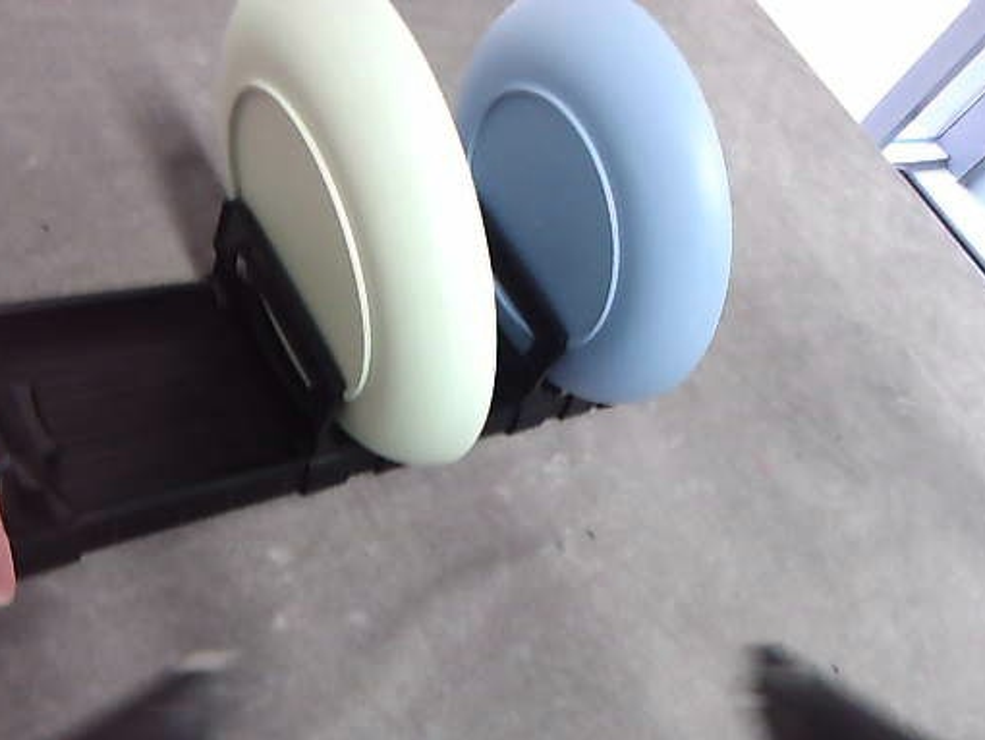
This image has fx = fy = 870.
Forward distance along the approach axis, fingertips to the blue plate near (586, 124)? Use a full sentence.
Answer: Along the gripper's pointing direction, the blue plate lies ahead of the fingertips by 28.8 centimetres.
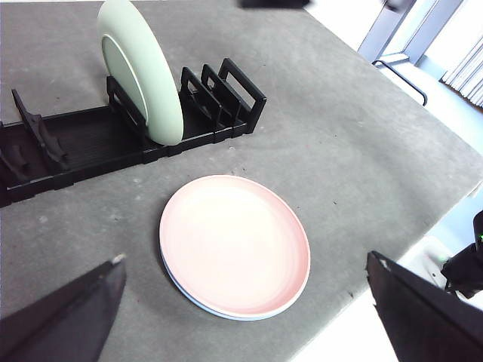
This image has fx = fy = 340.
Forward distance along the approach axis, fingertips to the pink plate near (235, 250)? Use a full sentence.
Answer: Along the gripper's pointing direction, the pink plate lies ahead of the fingertips by 29.2 centimetres.
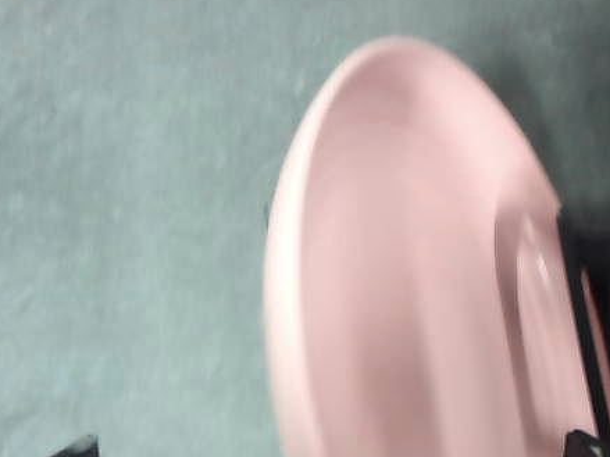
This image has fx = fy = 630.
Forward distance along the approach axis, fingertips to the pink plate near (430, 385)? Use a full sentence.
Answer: Along the gripper's pointing direction, the pink plate lies ahead of the fingertips by 9.4 centimetres.
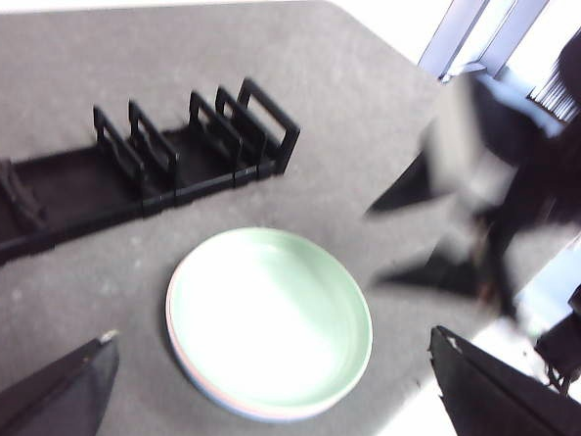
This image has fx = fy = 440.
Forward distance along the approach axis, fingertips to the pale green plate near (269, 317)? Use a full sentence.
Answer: Along the gripper's pointing direction, the pale green plate lies ahead of the fingertips by 30.9 centimetres.
